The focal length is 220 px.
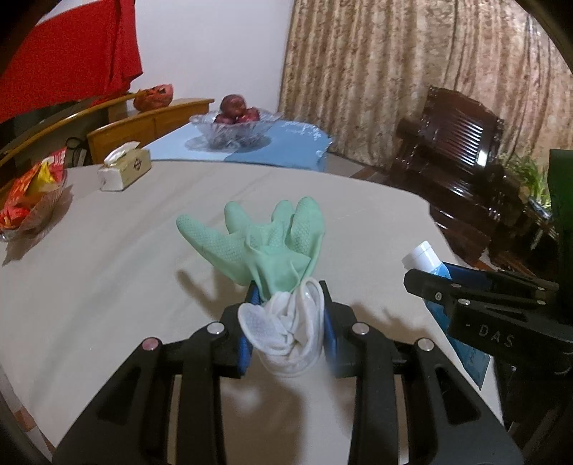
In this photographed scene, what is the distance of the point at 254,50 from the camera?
154.3 cm

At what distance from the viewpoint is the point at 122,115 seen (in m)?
0.898

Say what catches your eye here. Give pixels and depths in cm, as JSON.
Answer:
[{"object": "limp green glove", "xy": [271, 243], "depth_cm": 13.9}]

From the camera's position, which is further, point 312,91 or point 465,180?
point 312,91

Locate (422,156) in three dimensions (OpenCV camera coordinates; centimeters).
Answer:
(104.5, -60.9, 141.0)

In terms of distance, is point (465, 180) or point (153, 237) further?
point (465, 180)

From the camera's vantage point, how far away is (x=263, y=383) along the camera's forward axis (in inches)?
6.03

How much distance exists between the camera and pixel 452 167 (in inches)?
50.82

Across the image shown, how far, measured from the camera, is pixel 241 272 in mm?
132

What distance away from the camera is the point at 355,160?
2.092 metres

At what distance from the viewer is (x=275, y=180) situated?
0.427 meters

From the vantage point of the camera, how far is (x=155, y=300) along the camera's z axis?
0.199 meters

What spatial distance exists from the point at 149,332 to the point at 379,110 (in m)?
2.211

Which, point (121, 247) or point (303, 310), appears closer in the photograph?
point (303, 310)

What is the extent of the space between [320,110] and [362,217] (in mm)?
2088

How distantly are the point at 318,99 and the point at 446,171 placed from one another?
143.7cm

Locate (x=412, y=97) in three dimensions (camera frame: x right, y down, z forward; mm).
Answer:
(1079, -1193, 1414)

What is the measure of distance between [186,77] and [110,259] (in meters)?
1.663
